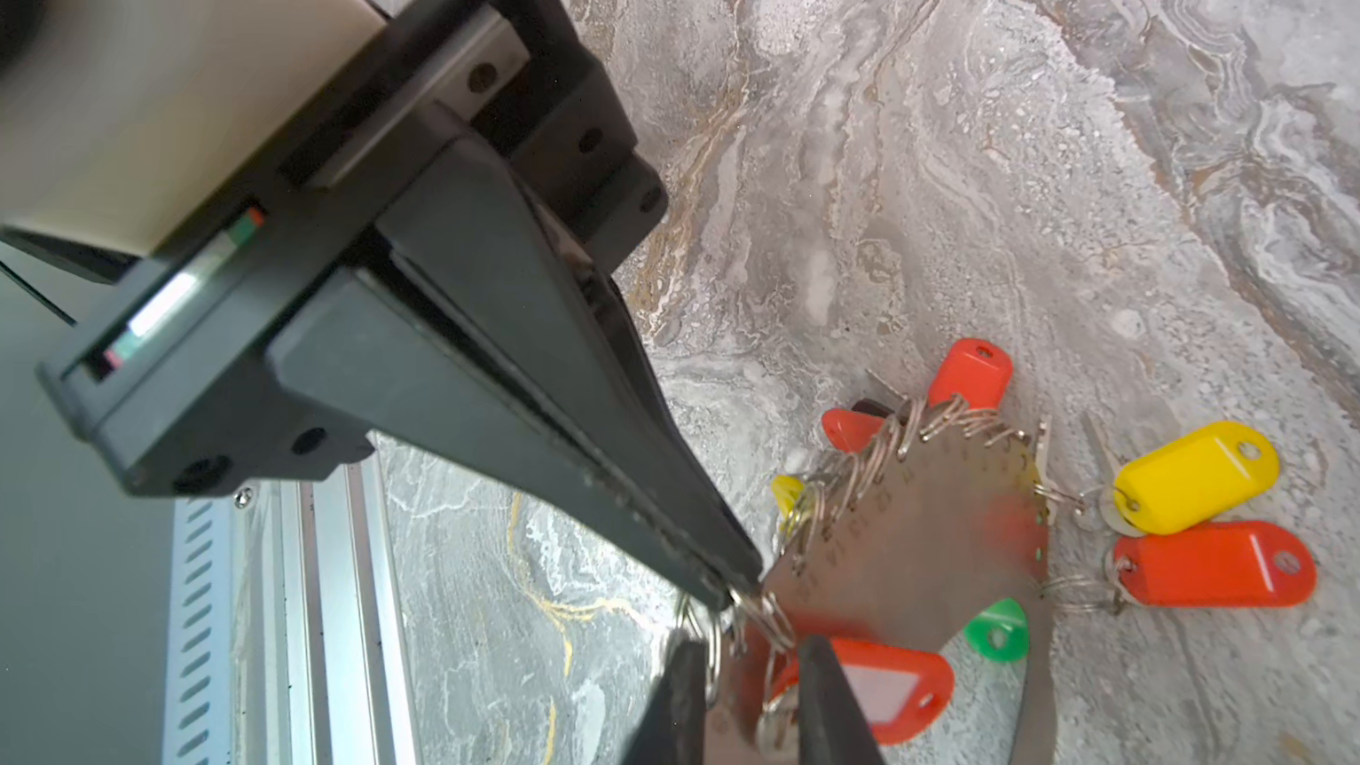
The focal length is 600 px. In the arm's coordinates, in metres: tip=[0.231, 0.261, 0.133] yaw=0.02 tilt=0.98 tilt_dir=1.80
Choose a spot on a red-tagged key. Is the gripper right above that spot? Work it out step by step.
Red-tagged key: pixel (892, 697)
Going straight down, the gripper lands at: (769, 670)
Offset right in the image ~ 0.019 m
Offset up in the image ~ -0.005 m
Image right, in the arm's axes = (cos(yaw), sin(yaw)) = (cos(0.02), sin(0.02)) = (1.000, 0.020)
Image up, in the arm's axes = (-sin(yaw), cos(yaw)) = (-0.020, 1.000)
Move = offset right * image right + offset up * image up = 0.019 * (1.000, 0.020) + (-0.005) * (-0.020, 1.000) = (0.019, -0.005) m
Goal = tip + move = (0.231, 0.261) + (0.019, -0.005) = (0.250, 0.256) m
Distance to move = sqrt(0.019**2 + (-0.005)**2) = 0.01965 m
Lined up (within 0.02 m)? 0.01965 < 0.02, so yes
